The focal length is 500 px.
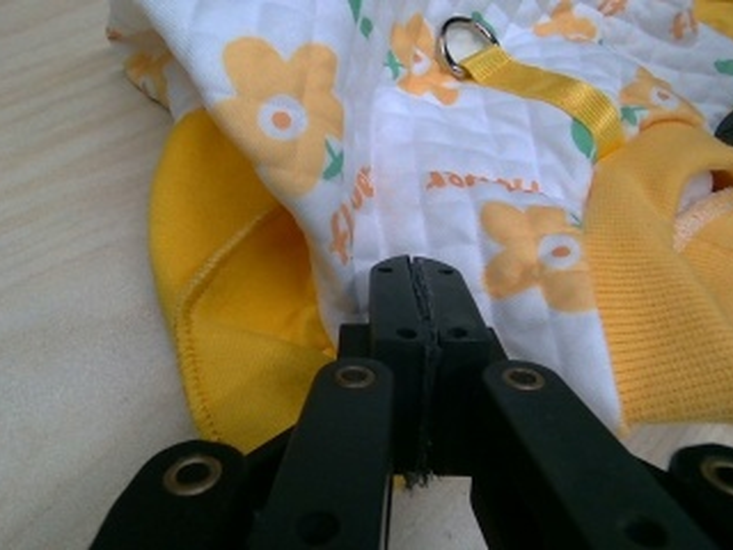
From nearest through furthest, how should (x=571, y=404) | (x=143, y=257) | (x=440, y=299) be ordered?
(x=571, y=404) < (x=440, y=299) < (x=143, y=257)

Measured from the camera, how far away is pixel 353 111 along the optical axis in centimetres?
10.8

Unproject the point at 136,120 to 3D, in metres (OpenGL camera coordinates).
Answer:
(-0.062, 0.042, -0.134)

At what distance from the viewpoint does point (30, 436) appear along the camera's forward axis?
0.094m

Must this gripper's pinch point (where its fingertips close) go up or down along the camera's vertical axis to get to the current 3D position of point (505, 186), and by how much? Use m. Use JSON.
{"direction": "up", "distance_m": 0.027}

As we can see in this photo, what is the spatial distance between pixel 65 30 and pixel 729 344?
17.9 centimetres

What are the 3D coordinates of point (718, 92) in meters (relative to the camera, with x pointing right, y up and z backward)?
(0.123, 0.064, -0.171)

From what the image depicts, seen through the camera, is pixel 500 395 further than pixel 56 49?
No

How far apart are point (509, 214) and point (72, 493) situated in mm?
99

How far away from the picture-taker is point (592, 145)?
0.400ft

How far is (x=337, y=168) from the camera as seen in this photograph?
0.302 ft

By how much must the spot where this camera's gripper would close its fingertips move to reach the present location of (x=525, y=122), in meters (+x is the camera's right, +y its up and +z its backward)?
(0.030, 0.046, -0.012)

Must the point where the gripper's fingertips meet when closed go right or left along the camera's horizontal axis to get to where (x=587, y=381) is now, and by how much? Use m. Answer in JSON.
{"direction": "right", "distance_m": 0.028}

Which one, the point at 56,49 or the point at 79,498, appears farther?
the point at 56,49

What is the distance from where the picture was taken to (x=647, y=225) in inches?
3.90

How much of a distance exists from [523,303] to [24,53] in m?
0.146

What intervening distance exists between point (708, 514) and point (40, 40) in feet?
0.588

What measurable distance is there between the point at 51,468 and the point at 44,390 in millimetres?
15

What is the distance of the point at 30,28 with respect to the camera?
5.49 inches

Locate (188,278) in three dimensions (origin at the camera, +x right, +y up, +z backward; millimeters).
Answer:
(-33, -1, -94)

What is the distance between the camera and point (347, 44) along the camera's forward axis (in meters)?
0.101

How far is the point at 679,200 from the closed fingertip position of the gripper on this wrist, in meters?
0.070

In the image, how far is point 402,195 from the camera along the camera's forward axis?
0.357 feet

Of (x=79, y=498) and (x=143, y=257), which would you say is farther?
(x=143, y=257)

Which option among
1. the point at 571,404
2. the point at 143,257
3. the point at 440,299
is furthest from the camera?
the point at 143,257

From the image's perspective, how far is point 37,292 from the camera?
10.7 centimetres
